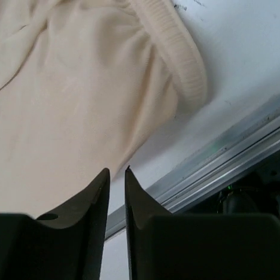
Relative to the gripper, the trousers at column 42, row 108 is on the left.
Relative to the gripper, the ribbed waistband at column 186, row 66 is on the right.
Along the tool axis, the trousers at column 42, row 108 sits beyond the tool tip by 5.4 in.
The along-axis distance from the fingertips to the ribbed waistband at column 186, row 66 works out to 5.0 in.
